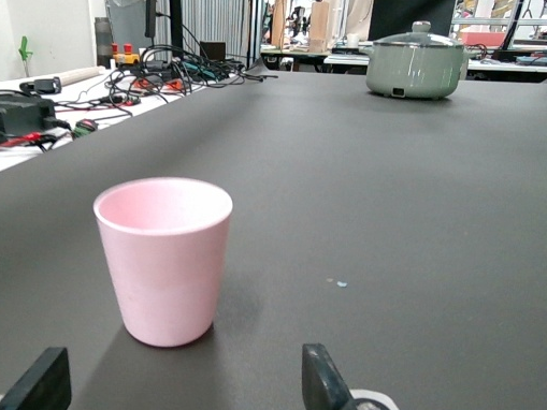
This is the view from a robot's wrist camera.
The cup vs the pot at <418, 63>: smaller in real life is the cup.
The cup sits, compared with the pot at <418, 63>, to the left in the photo.
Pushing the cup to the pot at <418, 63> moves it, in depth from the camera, farther
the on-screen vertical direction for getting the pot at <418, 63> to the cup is down
